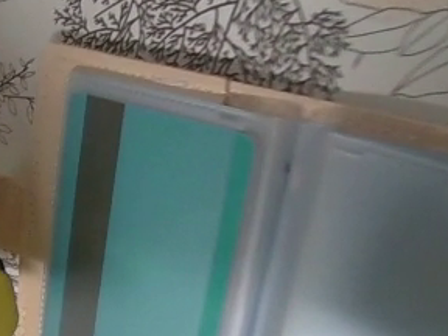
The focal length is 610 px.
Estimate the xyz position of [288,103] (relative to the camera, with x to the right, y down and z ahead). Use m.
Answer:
(0.013, -0.013, 0.128)

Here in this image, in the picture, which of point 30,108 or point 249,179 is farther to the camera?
point 30,108

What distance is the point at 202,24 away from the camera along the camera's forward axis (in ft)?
0.454

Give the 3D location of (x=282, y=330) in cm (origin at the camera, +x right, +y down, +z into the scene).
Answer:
(1.2, 3.4, 12.6)

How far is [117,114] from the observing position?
0.499 feet

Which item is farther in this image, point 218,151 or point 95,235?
point 95,235

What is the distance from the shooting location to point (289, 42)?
0.128 meters

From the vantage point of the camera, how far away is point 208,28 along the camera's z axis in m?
0.138

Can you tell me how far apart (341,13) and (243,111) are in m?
0.028

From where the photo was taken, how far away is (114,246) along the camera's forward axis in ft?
0.499

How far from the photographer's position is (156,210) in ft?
0.470

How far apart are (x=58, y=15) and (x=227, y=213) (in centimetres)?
7.4

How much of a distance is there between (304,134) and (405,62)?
0.93 inches

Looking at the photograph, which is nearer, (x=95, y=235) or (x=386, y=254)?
(x=386, y=254)

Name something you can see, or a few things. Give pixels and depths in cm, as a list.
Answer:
- teal card (146, 257): 14.5 cm

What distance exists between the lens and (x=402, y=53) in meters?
0.116

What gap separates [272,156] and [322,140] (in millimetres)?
11

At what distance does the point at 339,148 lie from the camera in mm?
123
